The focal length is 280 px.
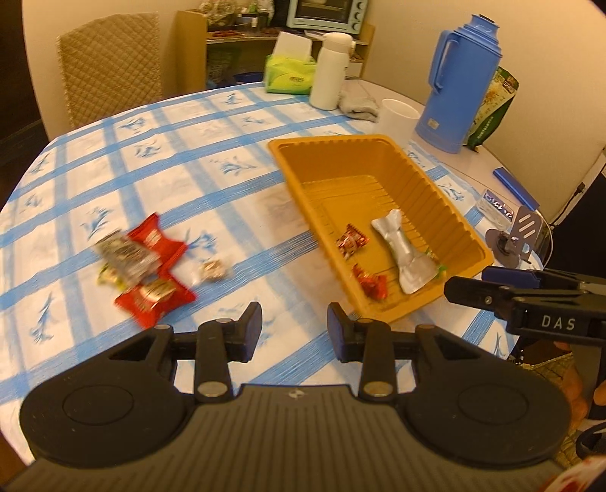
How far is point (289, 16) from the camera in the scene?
97.0 centimetres

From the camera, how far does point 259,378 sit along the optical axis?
241 mm

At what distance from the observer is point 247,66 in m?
1.32

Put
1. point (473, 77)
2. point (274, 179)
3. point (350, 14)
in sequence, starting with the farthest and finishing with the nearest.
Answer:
point (350, 14), point (473, 77), point (274, 179)

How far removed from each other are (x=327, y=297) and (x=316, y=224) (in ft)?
0.27

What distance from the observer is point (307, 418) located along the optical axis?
0.168 feet

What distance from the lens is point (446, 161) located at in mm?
564

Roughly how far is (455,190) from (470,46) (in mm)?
328

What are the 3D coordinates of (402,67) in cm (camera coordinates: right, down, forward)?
(52.9, -85.6, 114.5)

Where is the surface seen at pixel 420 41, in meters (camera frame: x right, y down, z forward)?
(0.583, -0.929, 0.984)

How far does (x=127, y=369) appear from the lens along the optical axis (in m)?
0.06

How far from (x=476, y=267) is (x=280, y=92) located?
1.911 feet

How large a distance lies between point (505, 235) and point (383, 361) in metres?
0.50

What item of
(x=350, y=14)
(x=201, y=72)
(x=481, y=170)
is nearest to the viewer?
(x=481, y=170)

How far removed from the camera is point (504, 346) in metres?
0.29

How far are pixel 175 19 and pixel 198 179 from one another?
1.16 m

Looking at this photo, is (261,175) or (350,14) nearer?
(261,175)

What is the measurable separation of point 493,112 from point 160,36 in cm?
136.8

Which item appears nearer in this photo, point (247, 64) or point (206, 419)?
point (206, 419)

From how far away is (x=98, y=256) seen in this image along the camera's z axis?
0.29 meters

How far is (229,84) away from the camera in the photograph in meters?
1.22

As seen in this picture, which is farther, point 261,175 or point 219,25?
point 219,25

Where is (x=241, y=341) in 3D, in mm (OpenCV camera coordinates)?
(-19, 35, 92)
